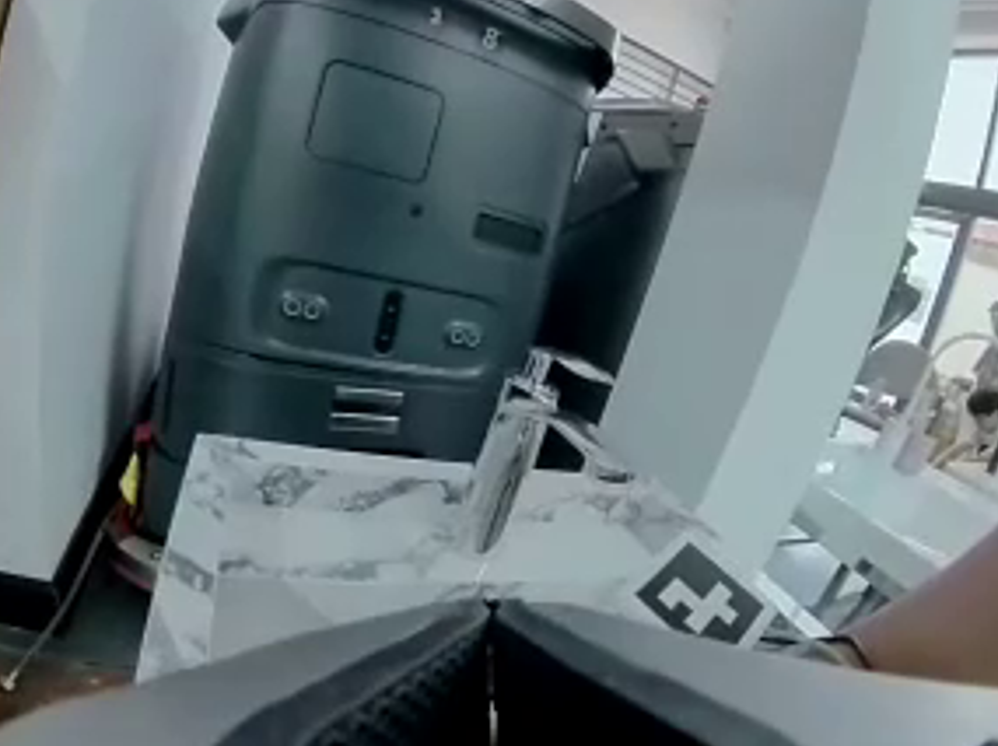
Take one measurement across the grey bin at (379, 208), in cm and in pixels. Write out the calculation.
True size ≈ 51.4 cm
Edges: (192, 212), (551, 274)
Size in pixels = √((551 − 192)² + (274 − 212)²) = 364 px
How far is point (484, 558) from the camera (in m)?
0.402
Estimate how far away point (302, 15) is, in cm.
56.4
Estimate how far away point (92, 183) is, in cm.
56.4
